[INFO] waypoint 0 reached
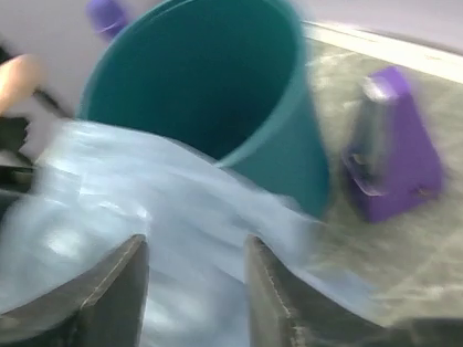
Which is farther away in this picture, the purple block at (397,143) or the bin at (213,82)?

the bin

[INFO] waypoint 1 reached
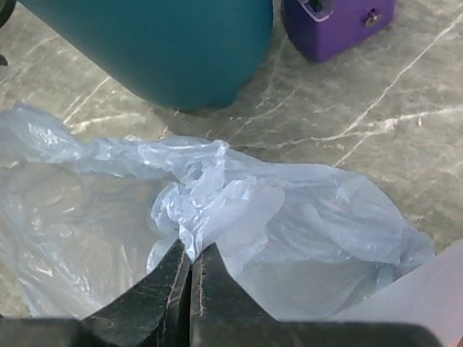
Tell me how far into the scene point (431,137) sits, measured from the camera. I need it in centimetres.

about 46.0 cm

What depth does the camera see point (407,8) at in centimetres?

about 50.8 cm

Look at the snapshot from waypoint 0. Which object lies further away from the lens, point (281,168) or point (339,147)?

point (339,147)

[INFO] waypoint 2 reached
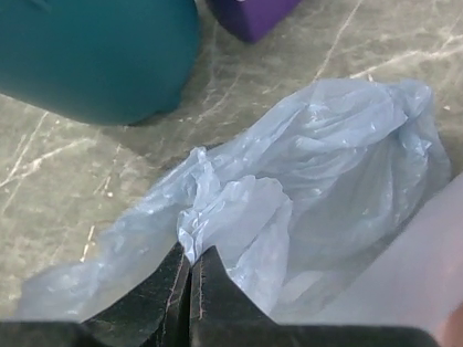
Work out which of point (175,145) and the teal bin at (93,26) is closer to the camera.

the teal bin at (93,26)

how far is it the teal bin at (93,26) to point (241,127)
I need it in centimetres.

about 20.4 cm

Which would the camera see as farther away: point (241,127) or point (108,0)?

point (241,127)

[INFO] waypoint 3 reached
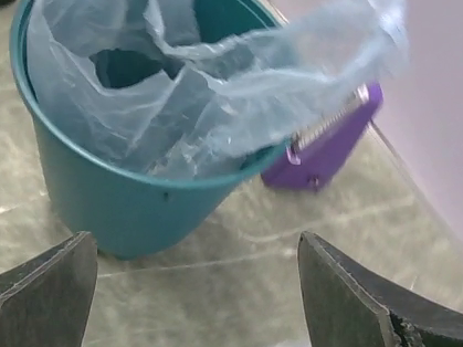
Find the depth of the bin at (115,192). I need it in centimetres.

about 32.4 cm

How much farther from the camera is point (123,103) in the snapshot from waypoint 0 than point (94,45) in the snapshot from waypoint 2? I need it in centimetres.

17.4 cm

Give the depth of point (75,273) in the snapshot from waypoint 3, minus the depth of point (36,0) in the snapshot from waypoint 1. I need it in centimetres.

-17.5 cm

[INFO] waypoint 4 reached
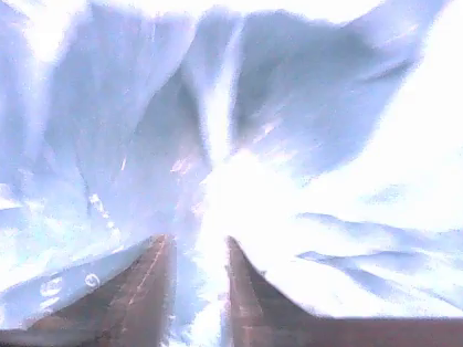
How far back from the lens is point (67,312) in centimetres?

about 8.0 cm

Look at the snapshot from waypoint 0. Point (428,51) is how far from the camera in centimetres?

about 66.1 cm

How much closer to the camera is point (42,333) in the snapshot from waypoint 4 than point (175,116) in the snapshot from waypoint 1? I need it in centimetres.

48.4 cm

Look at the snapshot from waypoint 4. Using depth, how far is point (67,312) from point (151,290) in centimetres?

about 3.9 cm

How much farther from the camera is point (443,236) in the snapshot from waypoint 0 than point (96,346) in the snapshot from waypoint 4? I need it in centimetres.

45.7 cm

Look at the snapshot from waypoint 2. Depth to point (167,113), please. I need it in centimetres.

about 50.7 cm

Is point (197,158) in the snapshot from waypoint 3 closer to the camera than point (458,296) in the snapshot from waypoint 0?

yes

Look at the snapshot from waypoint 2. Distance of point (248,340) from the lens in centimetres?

about 3.2 cm

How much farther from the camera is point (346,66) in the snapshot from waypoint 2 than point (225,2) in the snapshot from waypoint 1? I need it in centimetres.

8.5 cm

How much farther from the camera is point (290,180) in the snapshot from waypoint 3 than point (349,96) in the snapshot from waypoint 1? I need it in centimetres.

15.7 cm

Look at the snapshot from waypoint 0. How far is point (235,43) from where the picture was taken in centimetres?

about 52.7 cm

